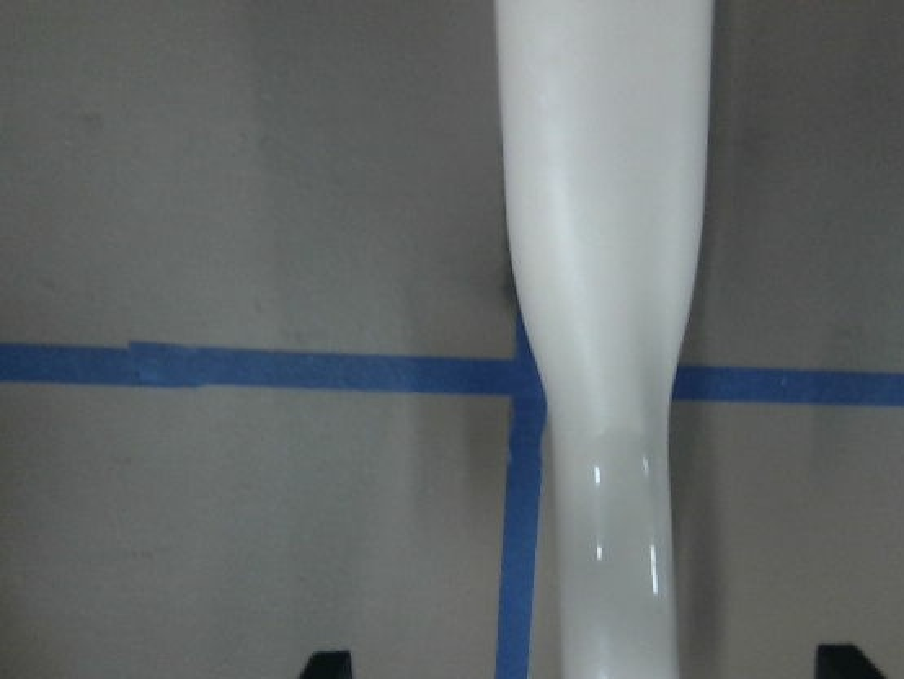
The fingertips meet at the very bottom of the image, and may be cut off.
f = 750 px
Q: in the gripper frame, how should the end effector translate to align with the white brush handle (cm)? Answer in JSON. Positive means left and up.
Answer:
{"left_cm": -0.2, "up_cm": 11.5}
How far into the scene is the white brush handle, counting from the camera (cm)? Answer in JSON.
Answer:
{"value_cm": 12.9}
